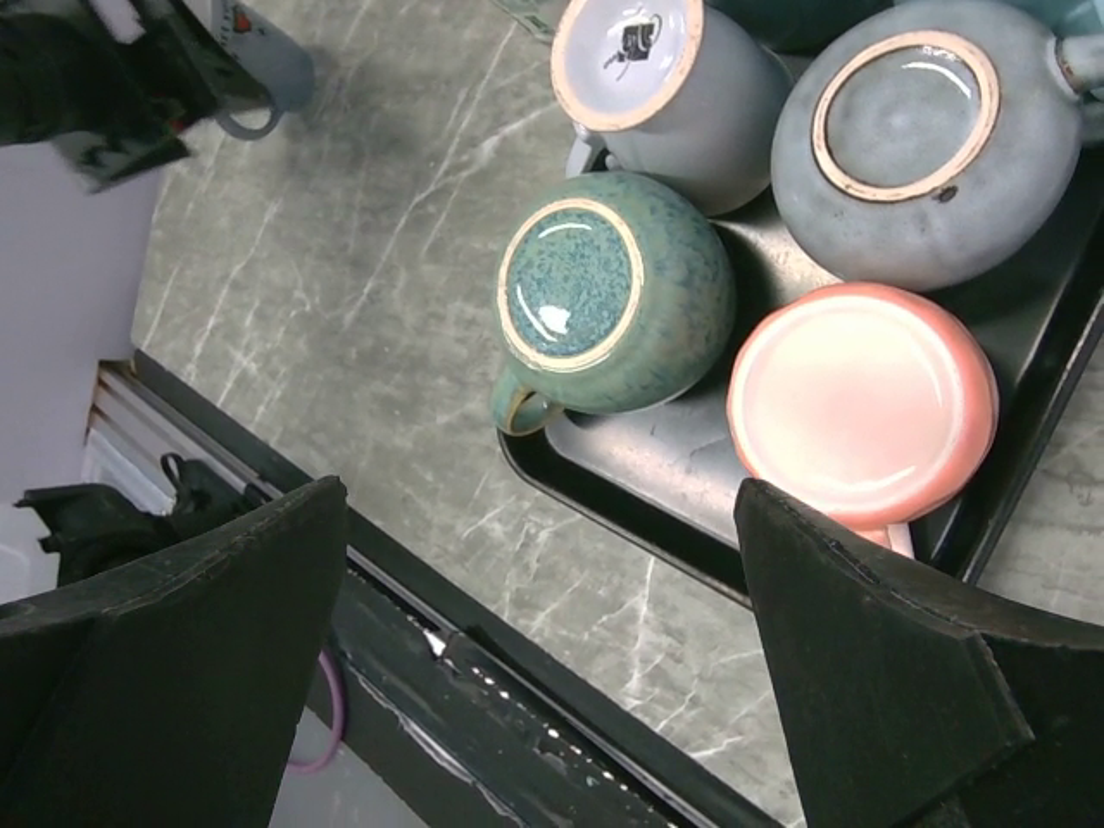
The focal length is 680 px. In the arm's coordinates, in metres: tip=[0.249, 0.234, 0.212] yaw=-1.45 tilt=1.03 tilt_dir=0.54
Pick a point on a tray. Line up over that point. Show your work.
Tray: pixel (690, 499)
Where the gripper would land: (802, 460)
Offset right in the image ≈ -0.055 m
Offset up in the image ≈ -0.022 m
Image right, in the arm's axes = (cos(yaw), sin(yaw)) = (cos(-1.45), sin(-1.45)) = (0.121, -0.993)
Image up, in the arm's axes = (-sin(yaw), cos(yaw)) = (0.993, 0.121)
Move = offset right * image right + offset up * image up = -0.055 * (0.121, -0.993) + (-0.022) * (0.993, 0.121) = (-0.029, 0.052) m
Target = tip + move = (0.249, 0.234) + (-0.029, 0.052) = (0.220, 0.286) m
Distance to move = sqrt((-0.029)^2 + 0.052^2) = 0.060 m
Lined up before the move (within 0.02 m)? 0.060 >= 0.02, so no
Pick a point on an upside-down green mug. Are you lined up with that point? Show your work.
Upside-down green mug: pixel (613, 295)
Where the gripper would land: (802, 460)
Offset right in the image ≈ -0.050 m
Offset up in the image ≈ 0.068 m
Image right, in the arm's axes = (cos(yaw), sin(yaw)) = (cos(-1.45), sin(-1.45)) = (0.121, -0.993)
Image up, in the arm's axes = (-sin(yaw), cos(yaw)) = (0.993, 0.121)
Move = offset right * image right + offset up * image up = -0.050 * (0.121, -0.993) + 0.068 * (0.993, 0.121) = (0.061, 0.058) m
Target = tip + move = (0.249, 0.234) + (0.061, 0.058) = (0.310, 0.292) m
Distance to move = sqrt(0.061^2 + 0.058^2) = 0.084 m
Lined up (within 0.02 m)? 0.084 >= 0.02, so no
